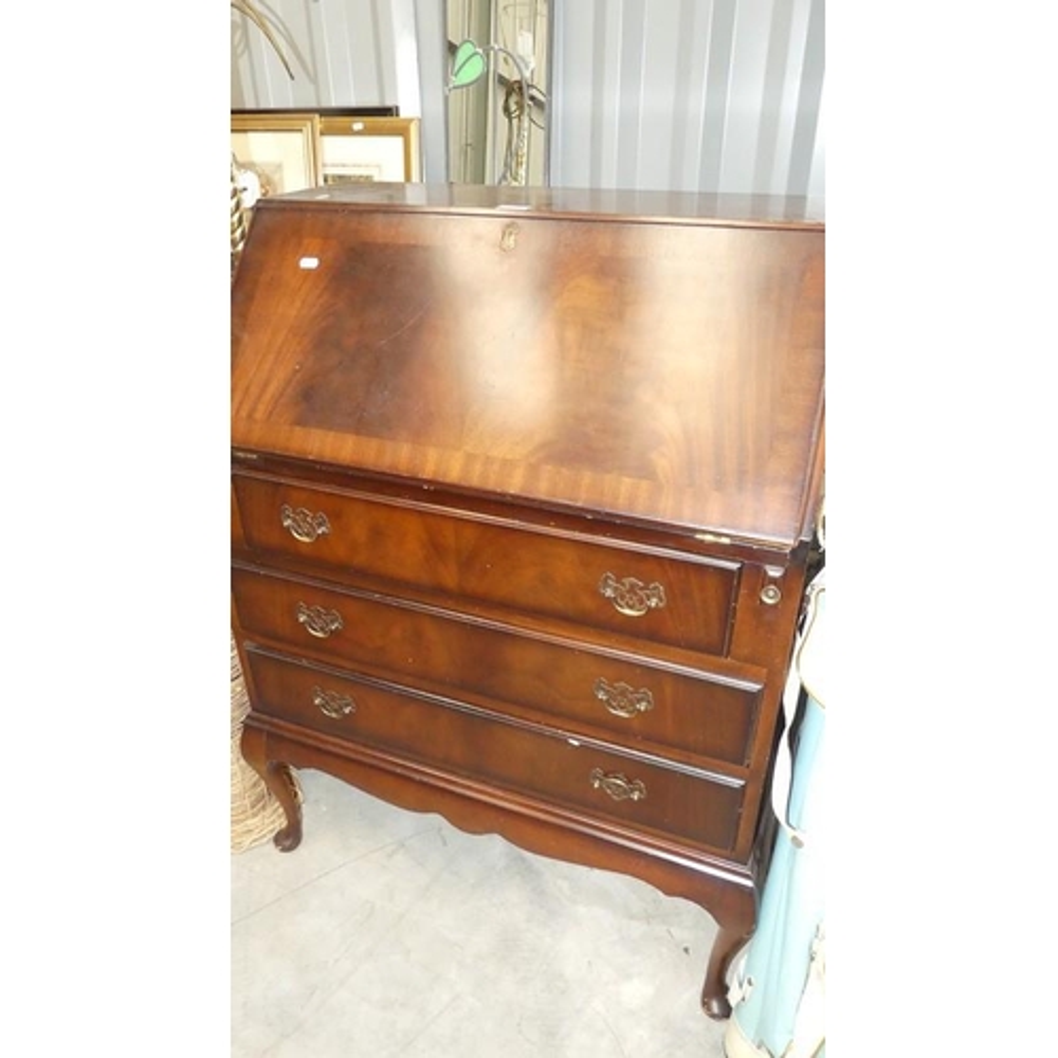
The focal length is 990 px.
**how long the fall front desk lid in real life
[m] Return JSON.**
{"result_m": 0.70}

**What's the overall length of the wooden bureau at x=530, y=515? [m] Return JSON.**
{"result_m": 1.06}

**The top drawer at x=496, y=563, length end to end? [m] Return JSON.**
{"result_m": 0.61}

